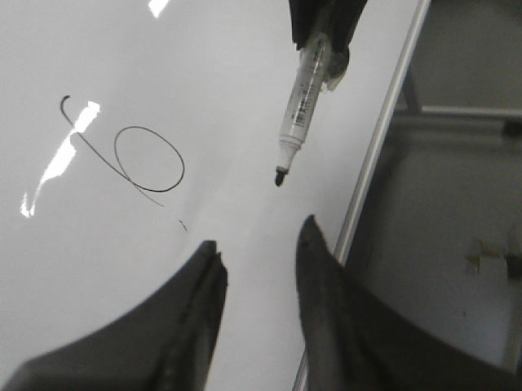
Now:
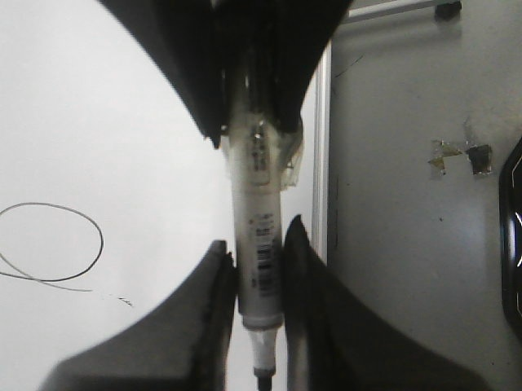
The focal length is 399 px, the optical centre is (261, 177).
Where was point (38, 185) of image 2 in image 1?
[156, 120]
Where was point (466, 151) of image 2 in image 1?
[505, 256]
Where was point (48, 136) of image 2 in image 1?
[173, 91]
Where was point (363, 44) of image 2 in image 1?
[427, 136]
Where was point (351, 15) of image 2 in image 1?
[424, 111]
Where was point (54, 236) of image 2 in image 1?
[153, 158]
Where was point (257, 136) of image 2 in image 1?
moved
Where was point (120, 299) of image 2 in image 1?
[180, 222]
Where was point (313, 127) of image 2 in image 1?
[362, 157]
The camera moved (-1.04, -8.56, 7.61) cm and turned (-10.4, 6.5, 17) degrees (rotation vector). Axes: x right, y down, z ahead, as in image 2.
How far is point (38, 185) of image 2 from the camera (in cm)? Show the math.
Match in image 1: (156, 120)
Lens distortion: small
Corrected for the turn = (156, 120) rotated by (10.4, -6.5, -17) degrees = (77, 84)
Shift in y = 84 − 185 = -101 px
Pixels from centre = 84 − 177 = -93 px
Depth = (focal length × move down − pixels from centre × move ahead) ÷ shift = (399 × (-8.56) − (-93) × 7.61) ÷ (-101) = (-3415.44 − (-707.73)) ÷ (-101) = -2707.71 ÷ (-101) = 26.8 cm
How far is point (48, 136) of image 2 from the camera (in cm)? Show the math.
Match in image 1: (173, 91)
Lens distortion: small
Corrected for the turn = (173, 91) rotated by (10.4, -6.5, -17) degrees = (84, 48)
Shift in y = 48 − 136 = -88 px
Pixels from centre = 48 − 177 = -129 px
Depth = (focal length × move down − pixels from centre × move ahead) ÷ shift = (399 × (-8.56) − (-129) × 7.61) ÷ (-88) = (-3415.44 − (-981.69)) ÷ (-88) = -2433.75 ÷ (-88) = 27.7 cm
